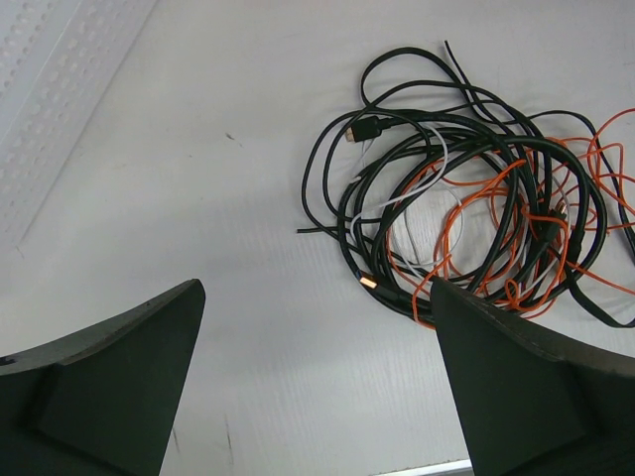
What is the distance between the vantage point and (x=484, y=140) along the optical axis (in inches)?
10.26

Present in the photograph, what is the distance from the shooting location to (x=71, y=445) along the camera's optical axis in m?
0.074

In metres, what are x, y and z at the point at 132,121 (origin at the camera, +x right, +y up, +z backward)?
(-0.137, 0.096, -0.299)

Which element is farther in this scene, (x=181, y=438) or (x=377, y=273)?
(x=181, y=438)

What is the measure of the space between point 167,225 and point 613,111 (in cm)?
33.8

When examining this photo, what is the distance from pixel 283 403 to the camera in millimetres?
295

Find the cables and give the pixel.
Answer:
(466, 188)

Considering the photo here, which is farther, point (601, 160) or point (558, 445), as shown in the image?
point (601, 160)

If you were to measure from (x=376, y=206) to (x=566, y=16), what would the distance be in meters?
0.194

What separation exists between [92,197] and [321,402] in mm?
237

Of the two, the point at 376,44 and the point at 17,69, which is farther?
the point at 376,44

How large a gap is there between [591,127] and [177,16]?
1.028 feet

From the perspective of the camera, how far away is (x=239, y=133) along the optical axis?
0.293 meters

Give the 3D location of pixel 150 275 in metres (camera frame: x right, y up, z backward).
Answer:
(-0.123, -0.022, -0.300)

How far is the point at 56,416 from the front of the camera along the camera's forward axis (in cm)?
6.9

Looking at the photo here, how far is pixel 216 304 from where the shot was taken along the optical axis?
0.973ft

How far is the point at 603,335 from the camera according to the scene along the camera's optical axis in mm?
277

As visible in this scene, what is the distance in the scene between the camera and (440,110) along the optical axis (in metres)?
0.281
